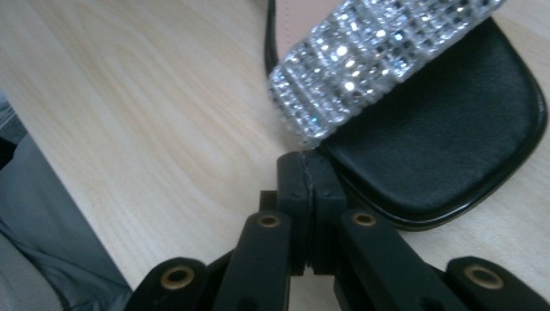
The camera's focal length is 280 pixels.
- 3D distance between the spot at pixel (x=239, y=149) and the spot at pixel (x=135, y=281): 0.07m
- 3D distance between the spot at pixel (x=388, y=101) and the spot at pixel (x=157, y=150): 0.10m
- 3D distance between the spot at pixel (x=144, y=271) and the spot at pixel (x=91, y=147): 0.07m
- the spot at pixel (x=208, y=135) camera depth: 0.13m
